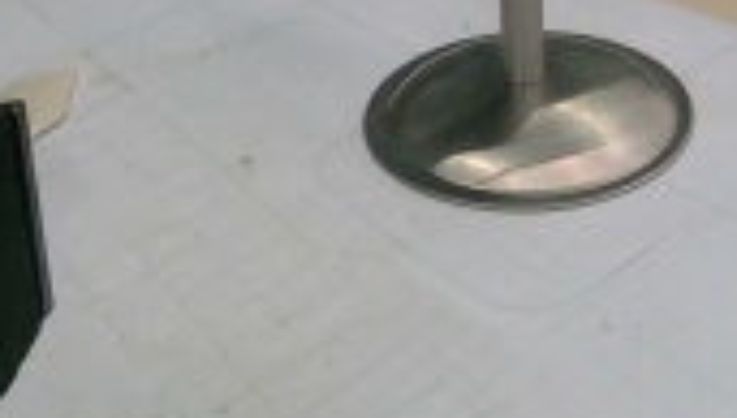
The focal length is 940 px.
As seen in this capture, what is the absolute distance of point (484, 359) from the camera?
0.311 meters

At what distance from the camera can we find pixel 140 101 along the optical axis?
0.475 m

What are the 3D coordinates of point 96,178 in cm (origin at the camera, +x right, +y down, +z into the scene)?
(-12.2, -1.4, 42.4)

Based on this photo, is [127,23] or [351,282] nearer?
[351,282]

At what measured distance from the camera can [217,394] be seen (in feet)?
1.026

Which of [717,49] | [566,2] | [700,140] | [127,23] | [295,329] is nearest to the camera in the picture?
[295,329]

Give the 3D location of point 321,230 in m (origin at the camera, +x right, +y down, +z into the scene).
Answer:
(-0.018, 0.008, 0.374)

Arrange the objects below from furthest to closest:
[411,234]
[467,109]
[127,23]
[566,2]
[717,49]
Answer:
[127,23], [566,2], [717,49], [467,109], [411,234]

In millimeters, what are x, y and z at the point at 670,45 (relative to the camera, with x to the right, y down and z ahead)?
(151, -82, 460)

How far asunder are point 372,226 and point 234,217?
0.192 feet

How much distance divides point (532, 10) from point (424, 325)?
0.151m

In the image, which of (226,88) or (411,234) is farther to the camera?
(226,88)

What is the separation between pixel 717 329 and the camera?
0.309 metres

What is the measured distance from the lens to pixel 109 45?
1.752 feet

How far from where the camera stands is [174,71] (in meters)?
0.499

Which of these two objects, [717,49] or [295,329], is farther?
[717,49]

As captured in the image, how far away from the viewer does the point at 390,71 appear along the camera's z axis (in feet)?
1.544

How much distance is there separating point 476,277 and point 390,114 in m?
0.116

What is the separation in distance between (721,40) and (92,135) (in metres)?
0.313

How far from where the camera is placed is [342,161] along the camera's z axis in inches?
16.16

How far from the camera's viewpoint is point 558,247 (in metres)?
0.349

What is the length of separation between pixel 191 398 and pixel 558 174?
16.5 centimetres

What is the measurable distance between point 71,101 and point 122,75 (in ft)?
0.104
